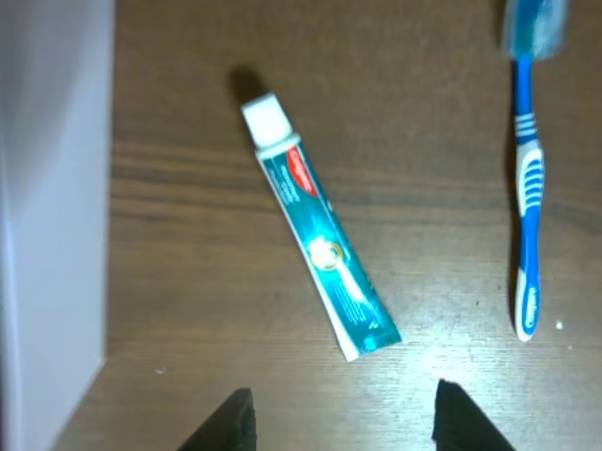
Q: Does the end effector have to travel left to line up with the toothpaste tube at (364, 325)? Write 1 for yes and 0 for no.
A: 0
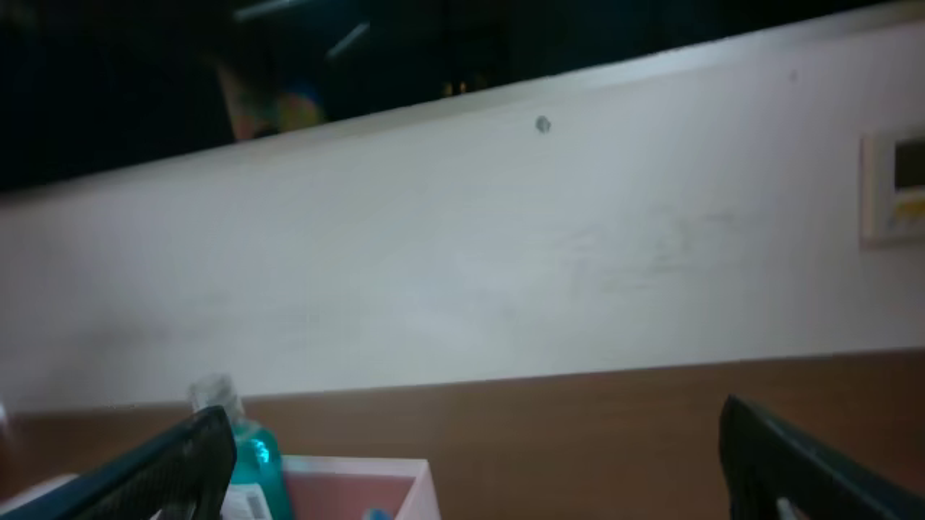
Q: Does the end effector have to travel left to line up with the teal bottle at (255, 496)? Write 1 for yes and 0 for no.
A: 1
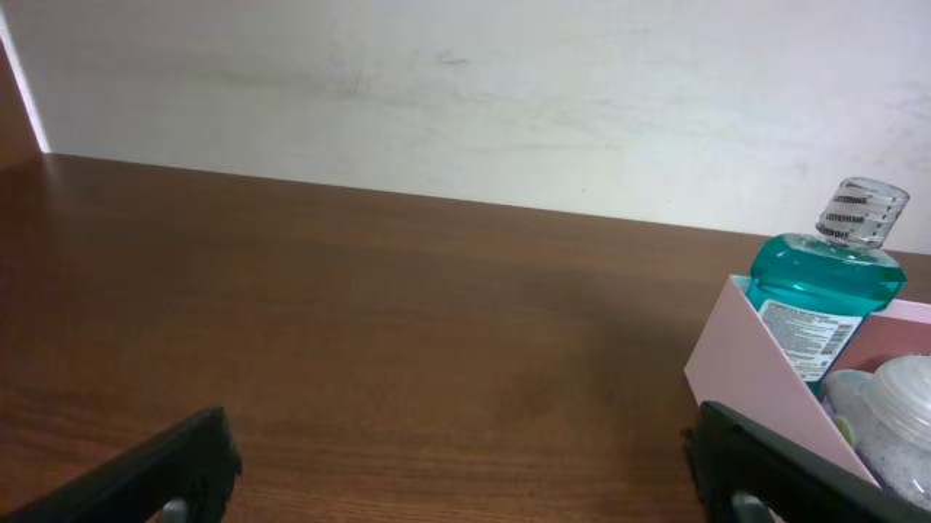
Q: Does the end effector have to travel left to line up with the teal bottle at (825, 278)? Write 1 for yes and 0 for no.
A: 0
